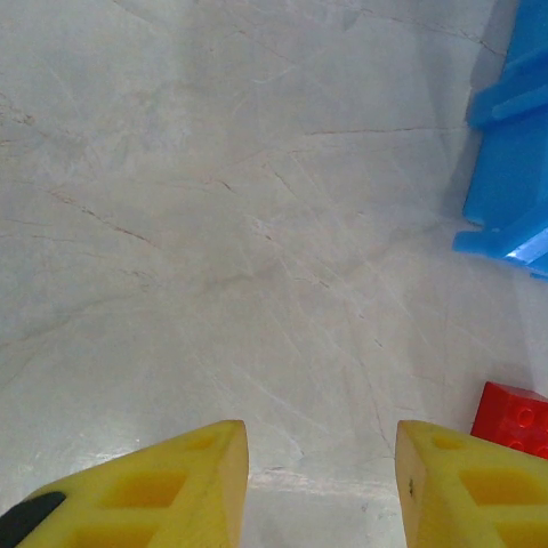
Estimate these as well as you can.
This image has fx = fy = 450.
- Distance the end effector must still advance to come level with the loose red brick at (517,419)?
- 0.09 m.
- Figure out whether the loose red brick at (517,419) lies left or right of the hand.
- Right.
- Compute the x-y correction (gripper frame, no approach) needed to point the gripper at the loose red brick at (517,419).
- Right: 0.09 m / down: 0.08 m.
